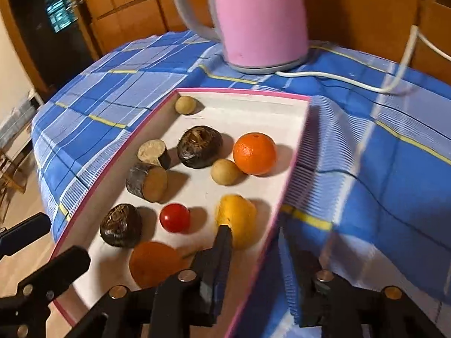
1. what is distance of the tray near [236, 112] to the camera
284 mm
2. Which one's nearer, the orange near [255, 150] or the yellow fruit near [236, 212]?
The yellow fruit
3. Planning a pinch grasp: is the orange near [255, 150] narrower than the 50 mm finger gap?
Yep
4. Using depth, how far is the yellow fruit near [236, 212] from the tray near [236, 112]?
158 mm
